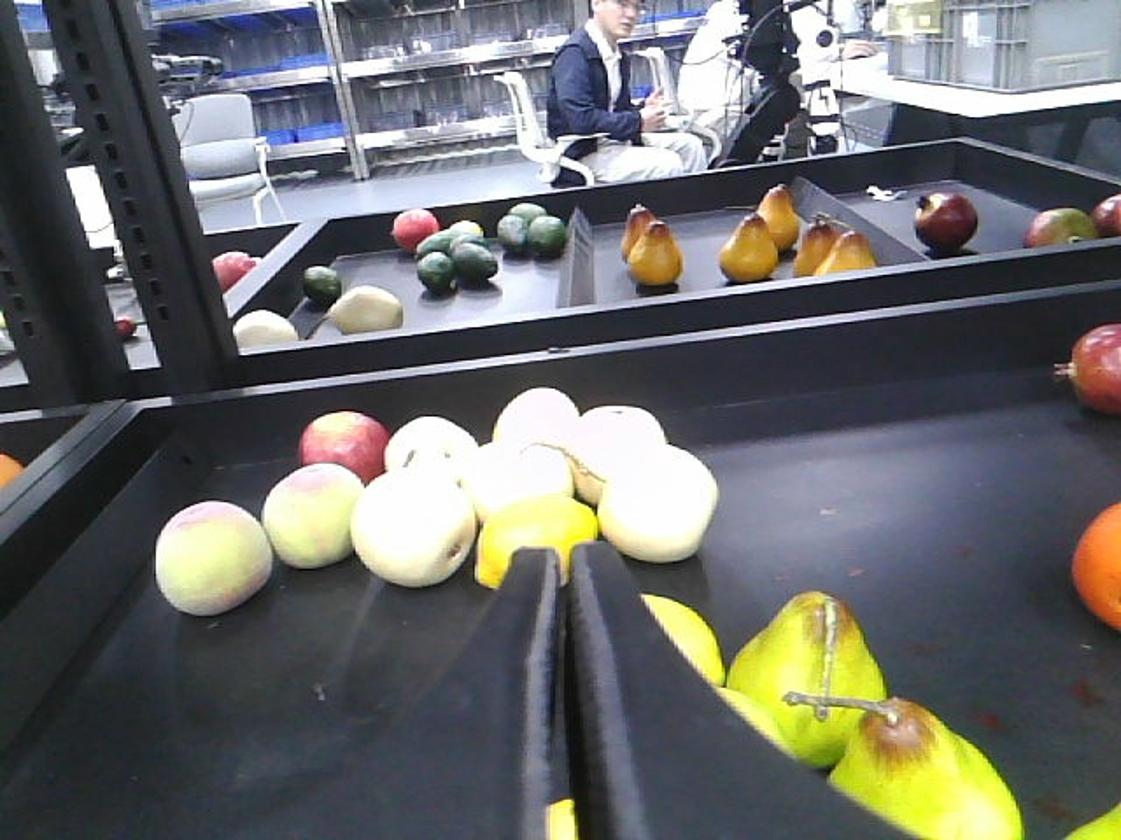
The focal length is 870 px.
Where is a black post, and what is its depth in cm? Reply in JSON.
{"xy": [98, 35], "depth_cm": 72.1}
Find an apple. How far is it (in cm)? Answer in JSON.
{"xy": [948, 214], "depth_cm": 112.8}
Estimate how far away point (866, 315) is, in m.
0.805
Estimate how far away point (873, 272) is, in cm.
90.5
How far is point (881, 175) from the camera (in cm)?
154.6
